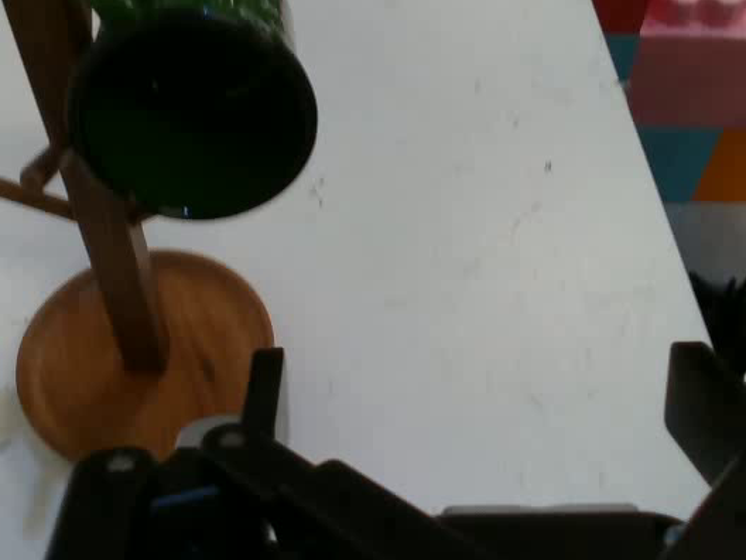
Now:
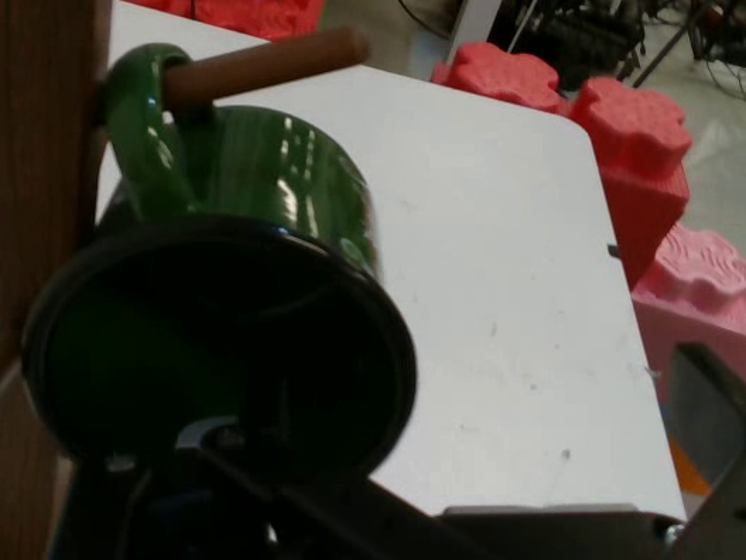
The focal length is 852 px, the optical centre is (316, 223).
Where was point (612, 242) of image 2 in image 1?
out of view
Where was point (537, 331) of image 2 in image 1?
[517, 76]
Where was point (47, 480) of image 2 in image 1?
[127, 239]
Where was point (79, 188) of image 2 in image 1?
[71, 24]
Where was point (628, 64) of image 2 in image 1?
out of view
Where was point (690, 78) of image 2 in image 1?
out of view
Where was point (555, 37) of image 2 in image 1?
out of view
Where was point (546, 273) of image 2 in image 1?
[521, 26]
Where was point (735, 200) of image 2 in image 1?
out of view
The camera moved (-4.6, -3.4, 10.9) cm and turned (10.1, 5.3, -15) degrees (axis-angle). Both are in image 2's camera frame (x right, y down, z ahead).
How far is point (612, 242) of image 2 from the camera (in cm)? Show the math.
In image 1: out of view, so can't triangulate
Depth ≈ 68.5 cm
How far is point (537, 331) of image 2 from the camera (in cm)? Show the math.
In image 1: (517, 76)
Lens distortion: small
Without the rotation = (517, 76) rotated by (-10.1, -5.3, 15) degrees = (445, 272)
Disparity in x = 445 - 537 = -92 px
Pixels from centre = 445 - 316 = 129 px
Depth = (focal length * move right - pixels from centre * move ahead) / disparity = (852 * (-4.6) - 129 * 10.9) / (-92) = (-3919.2 - 1406.1) / (-92) = -5325.3 / (-92) = 57.9 cm
